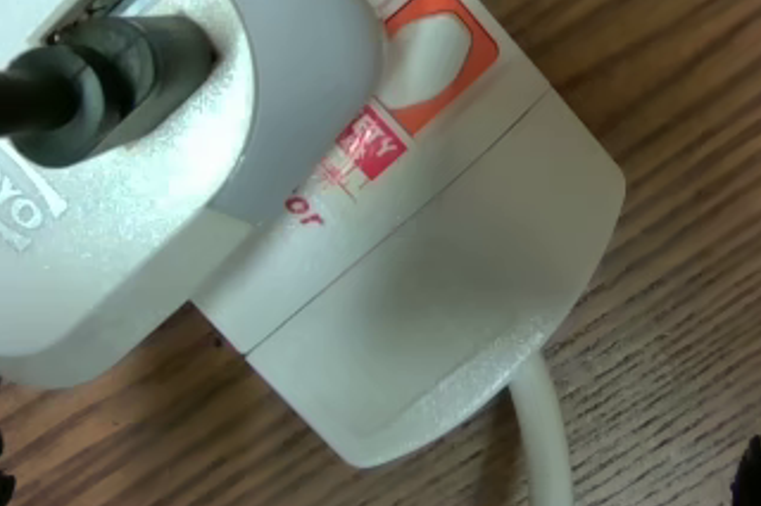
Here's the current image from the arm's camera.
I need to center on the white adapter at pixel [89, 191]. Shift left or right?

Left

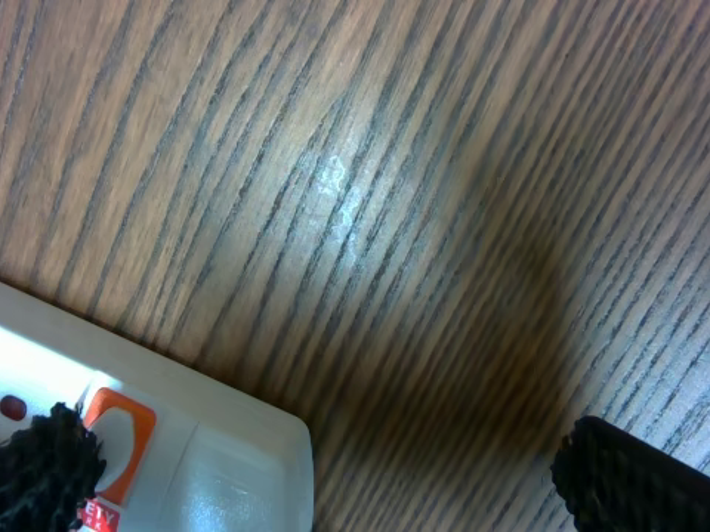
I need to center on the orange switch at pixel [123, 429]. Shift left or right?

Left

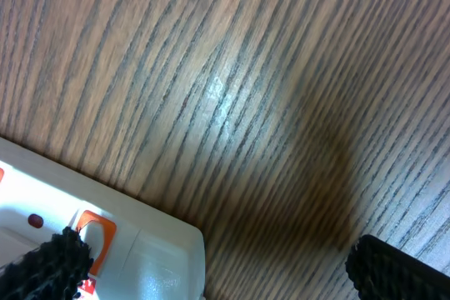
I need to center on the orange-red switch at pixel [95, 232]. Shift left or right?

Left

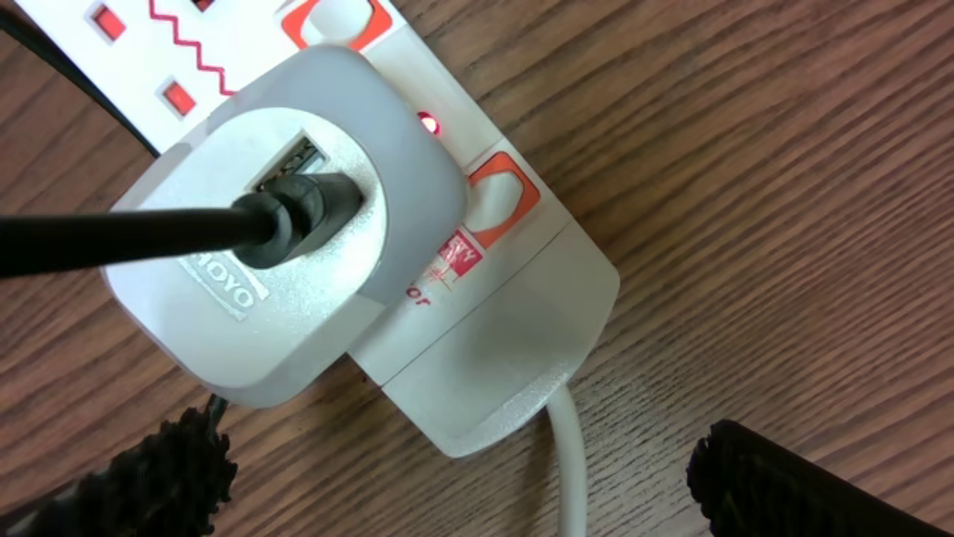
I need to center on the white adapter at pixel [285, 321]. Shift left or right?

Left

